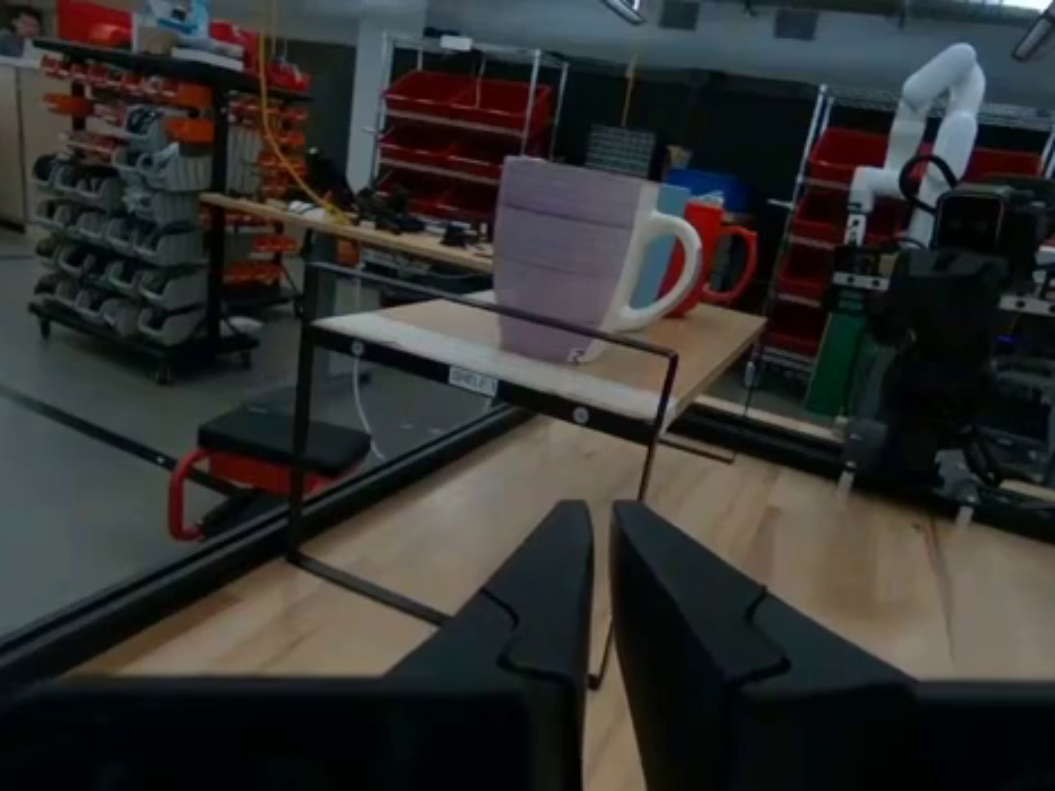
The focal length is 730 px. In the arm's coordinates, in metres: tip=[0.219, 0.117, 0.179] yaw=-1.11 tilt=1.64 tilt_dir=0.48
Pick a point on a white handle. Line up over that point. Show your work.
White handle: pixel (658, 224)
Spot straight below the gripper: below the image
Offset right in the image ≈ 0.040 m
Offset up in the image ≈ 0.297 m
Image right, in the arm's axes = (cos(yaw), sin(yaw)) = (cos(-1.11), sin(-1.11)) = (0.445, -0.896)
Image up, in the arm's axes = (-sin(yaw), cos(yaw)) = (0.896, 0.445)
Move = offset right * image right + offset up * image up = 0.040 * (0.445, -0.896) + 0.297 * (0.896, 0.445) = (0.284, 0.096) m
New position = tip + move = (0.219, 0.117) + (0.284, 0.096) = (0.503, 0.213) m
Length of the move = sqrt(0.284^2 + 0.096^2) = 0.300 m
Already lined up (within 0.02 m)? 0.300 >= 0.02, so no
